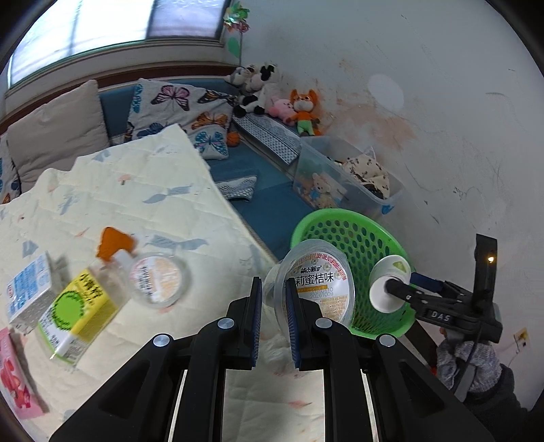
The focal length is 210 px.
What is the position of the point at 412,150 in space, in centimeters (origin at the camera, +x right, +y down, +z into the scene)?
(60.5, -34.7, 70.2)

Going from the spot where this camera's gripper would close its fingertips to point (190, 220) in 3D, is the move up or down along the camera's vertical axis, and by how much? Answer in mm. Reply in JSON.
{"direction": "up", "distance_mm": 52}

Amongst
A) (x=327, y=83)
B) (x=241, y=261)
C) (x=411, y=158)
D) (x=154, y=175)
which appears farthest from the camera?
(x=327, y=83)

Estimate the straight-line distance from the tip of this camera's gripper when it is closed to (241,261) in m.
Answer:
0.153

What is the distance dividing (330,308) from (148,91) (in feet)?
3.845

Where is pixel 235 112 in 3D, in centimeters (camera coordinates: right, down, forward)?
(-21.7, -71.6, 110.4)

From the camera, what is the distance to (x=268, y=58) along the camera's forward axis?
103.5cm

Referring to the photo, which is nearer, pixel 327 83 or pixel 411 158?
pixel 411 158

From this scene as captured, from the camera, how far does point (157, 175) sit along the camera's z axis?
34.9 cm

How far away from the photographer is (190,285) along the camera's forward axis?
0.237 meters

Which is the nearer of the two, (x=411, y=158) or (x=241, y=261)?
(x=241, y=261)

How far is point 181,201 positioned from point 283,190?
0.671 meters

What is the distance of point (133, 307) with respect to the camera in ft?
0.637

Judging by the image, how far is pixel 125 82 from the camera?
0.802m

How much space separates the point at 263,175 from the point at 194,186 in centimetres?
67.6

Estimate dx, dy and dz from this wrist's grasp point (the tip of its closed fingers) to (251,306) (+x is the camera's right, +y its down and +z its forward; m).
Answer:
(-0.009, -0.001, -0.042)

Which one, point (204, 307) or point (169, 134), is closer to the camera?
point (204, 307)

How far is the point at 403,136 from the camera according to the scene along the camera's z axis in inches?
27.91

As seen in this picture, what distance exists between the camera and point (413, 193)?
0.767 m

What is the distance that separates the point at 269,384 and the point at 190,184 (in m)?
0.337

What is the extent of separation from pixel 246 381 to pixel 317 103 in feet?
3.910

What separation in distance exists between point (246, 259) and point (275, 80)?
3.860 feet

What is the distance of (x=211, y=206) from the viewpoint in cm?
33.4

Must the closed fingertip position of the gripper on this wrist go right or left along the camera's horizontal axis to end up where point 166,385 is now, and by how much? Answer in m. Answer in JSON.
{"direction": "left", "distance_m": 0.034}

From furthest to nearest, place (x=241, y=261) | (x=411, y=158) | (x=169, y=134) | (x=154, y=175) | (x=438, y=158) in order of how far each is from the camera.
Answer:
(x=411, y=158) → (x=438, y=158) → (x=169, y=134) → (x=154, y=175) → (x=241, y=261)

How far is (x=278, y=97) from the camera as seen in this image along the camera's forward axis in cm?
103.5

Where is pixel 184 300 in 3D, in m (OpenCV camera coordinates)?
(-0.102, 0.081, 0.222)
